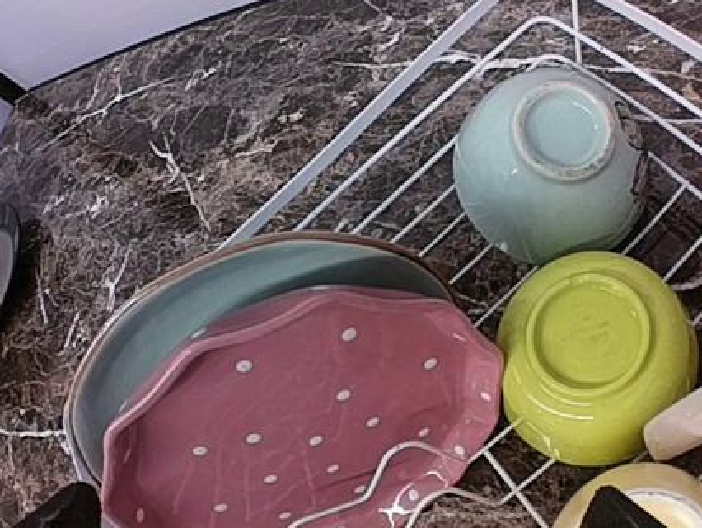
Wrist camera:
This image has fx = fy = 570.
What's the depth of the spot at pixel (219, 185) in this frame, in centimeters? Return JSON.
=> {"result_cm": 50}
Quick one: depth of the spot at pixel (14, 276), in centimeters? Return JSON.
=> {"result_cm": 61}
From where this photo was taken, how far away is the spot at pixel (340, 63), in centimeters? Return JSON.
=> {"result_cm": 48}
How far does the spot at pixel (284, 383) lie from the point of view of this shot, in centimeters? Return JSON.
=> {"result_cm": 21}
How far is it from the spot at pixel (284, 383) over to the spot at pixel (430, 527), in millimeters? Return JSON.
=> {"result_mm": 162}
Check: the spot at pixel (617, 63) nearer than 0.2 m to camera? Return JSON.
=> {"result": false}
